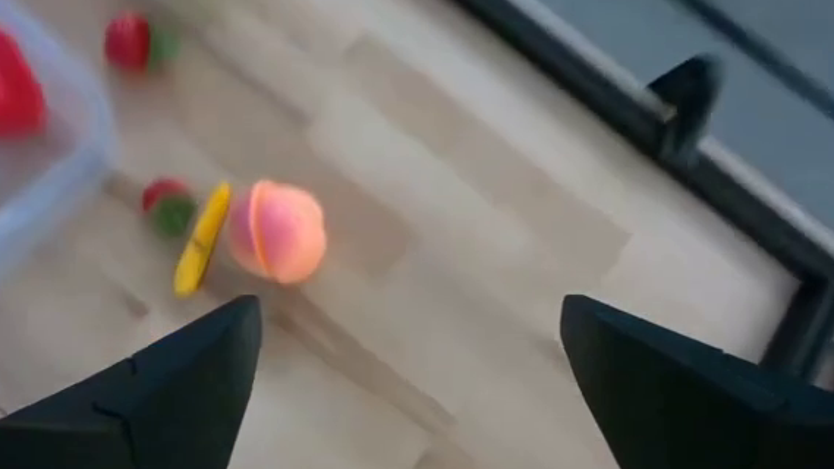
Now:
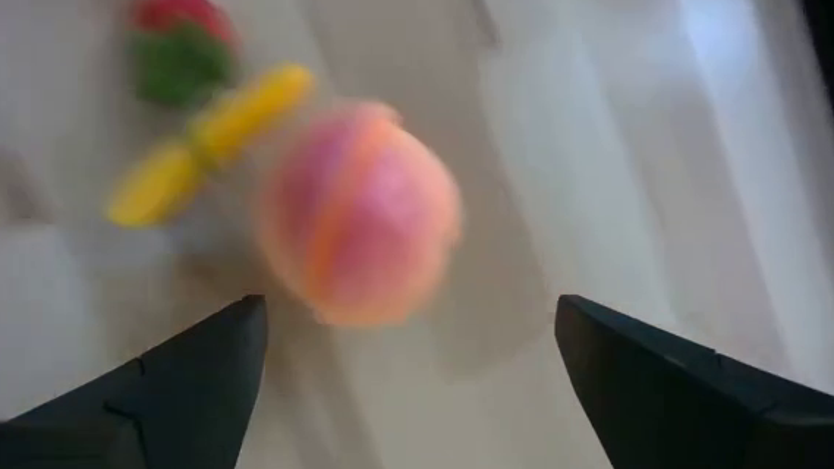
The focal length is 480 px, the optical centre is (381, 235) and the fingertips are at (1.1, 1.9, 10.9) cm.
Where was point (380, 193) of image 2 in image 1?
[274, 216]
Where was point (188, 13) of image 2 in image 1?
[166, 190]
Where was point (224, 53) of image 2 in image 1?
[188, 197]
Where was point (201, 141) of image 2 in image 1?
[198, 239]
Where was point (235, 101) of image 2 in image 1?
[203, 215]
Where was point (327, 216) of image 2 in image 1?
[257, 235]
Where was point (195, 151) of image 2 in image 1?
[198, 245]
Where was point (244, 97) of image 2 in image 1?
[206, 211]
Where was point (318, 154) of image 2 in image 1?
[244, 214]
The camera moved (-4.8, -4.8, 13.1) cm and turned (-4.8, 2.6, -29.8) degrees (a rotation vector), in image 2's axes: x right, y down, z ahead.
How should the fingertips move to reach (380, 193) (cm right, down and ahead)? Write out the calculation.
Same point in image 1: (274, 216)
Lens distortion: small
Corrected for the turn = (274, 216) rotated by (4.8, -2.6, 29.8) degrees = (285, 119)
Disparity in x = 285 - 380 = -95 px
Pixels from centre = 285 - 381 = -96 px
Depth = (focal length * move right - pixels from centre * move ahead) / disparity = (480 * (-4.8) - (-96) * 13.1) / (-95) = (-2304 - (-1257.6)) / (-95) = -1046.4 / (-95) = 11.0 cm
Right of the camera = (x - centre x) * depth / focal length = (380 - 381) * 11.0 / 480 = 0.0 cm
Down from the camera = (y - centre y) * depth / focal length = (193 - 235) * 11.0 / 480 = -1.0 cm
Offset = (right, down, depth) - fingertips = (0.0, -1.0, 11.0) - (1.1, 1.9, 10.9) = (-1.1, -2.9, 0.1) cm
Would closing now pinch that exact spot? no
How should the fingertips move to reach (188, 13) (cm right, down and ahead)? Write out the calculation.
Same point in image 1: (166, 190)
Lens distortion: small, but there's too little parallax to triangulate reliably
Depth: about 12.1 cm
Right of the camera = (x - centre x) * depth / focal length = (188 - 381) * 12.1 / 480 = -4.9 cm
Down from the camera = (y - centre y) * depth / focal length = (13 - 235) * 12.1 / 480 = -5.6 cm
Offset = (right, down, depth) - fingertips = (-4.9, -5.6, 12.1) - (1.1, 1.9, 10.9) = (-6.0, -7.5, 1.2) cm
Would closing now pinch that exact spot? no
